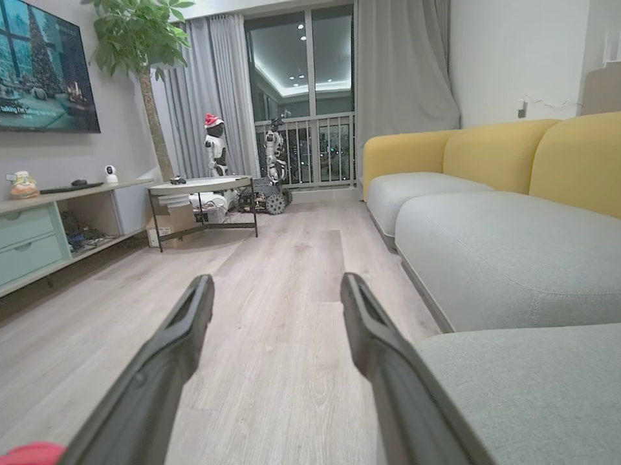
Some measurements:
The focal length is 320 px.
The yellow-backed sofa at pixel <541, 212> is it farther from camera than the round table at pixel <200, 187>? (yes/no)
no
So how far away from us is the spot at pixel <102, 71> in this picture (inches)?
92.7 in
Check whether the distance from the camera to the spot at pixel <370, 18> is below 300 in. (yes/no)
yes
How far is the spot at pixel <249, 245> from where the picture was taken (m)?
2.281 m
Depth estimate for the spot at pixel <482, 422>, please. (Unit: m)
0.335 m
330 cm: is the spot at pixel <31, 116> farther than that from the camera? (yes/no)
no
